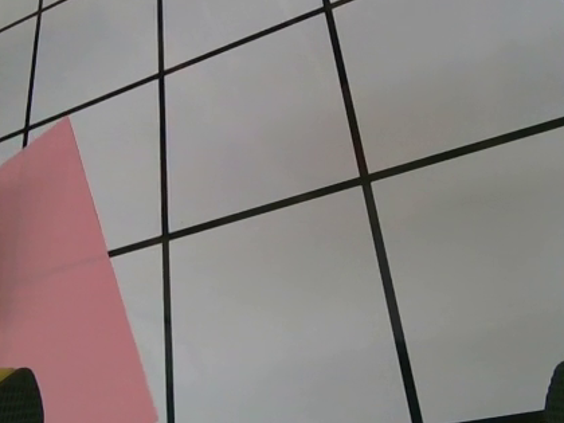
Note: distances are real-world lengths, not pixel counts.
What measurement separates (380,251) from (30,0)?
1.071ft

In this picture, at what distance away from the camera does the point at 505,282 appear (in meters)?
0.190

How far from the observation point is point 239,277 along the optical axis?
0.232 m

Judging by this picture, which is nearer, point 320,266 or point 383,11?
point 320,266

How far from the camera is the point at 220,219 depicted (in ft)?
0.811

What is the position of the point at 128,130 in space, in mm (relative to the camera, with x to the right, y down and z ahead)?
(-85, -45, 292)

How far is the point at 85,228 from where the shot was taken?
0.278 m

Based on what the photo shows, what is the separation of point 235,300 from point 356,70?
0.390 ft

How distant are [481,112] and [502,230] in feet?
0.169

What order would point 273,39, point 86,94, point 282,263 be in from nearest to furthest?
point 282,263 → point 273,39 → point 86,94

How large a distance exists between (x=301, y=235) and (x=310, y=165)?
3.3cm

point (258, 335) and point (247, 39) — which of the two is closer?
point (258, 335)

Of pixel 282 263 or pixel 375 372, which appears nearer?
pixel 375 372

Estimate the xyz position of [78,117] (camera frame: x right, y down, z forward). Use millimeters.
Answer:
(-121, -56, 312)

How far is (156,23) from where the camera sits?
315 mm

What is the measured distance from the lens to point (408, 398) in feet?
0.621

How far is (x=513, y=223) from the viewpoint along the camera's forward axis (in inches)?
7.71

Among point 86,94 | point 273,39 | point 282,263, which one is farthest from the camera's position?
point 86,94

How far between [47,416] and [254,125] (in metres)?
0.167

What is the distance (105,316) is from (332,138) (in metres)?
0.136

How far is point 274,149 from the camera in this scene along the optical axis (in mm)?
249

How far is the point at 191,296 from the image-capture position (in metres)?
0.239

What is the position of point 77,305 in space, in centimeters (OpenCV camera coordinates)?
(-10.1, 4.6, 26.3)
